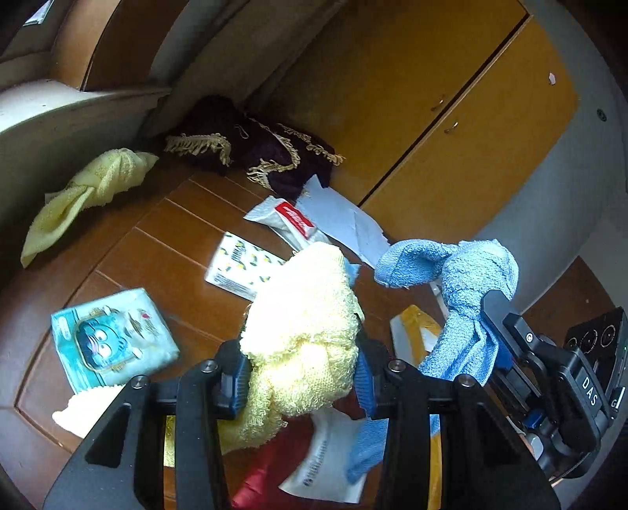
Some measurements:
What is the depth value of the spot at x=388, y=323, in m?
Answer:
approx. 0.350 metres
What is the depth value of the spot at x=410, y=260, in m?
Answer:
approx. 0.141 metres
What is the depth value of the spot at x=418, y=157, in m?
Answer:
approx. 0.588 metres
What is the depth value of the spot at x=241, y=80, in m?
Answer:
approx. 0.328 metres
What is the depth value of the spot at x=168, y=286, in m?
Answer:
approx. 0.174 metres
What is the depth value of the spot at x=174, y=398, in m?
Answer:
approx. 0.064 metres
